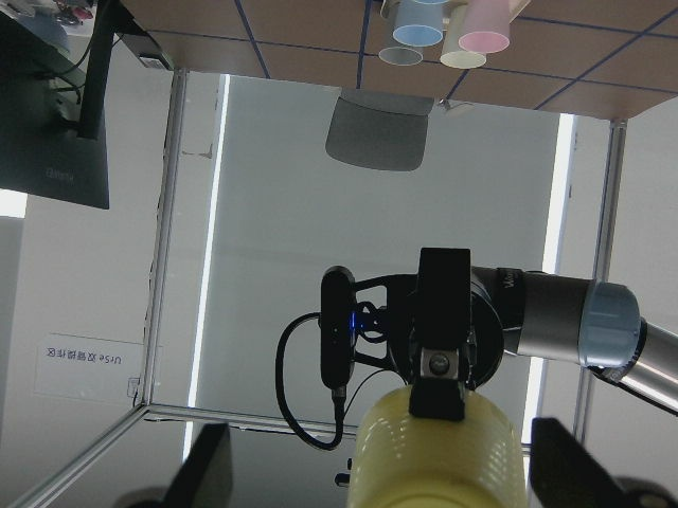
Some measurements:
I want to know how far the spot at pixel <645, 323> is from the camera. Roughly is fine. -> 52cm
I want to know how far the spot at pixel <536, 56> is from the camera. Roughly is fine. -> 99cm
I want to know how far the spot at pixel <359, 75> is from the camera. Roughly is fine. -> 120cm
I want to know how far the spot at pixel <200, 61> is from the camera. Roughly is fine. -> 123cm
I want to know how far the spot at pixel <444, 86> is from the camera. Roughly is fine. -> 122cm
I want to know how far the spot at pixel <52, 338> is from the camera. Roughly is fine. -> 244cm
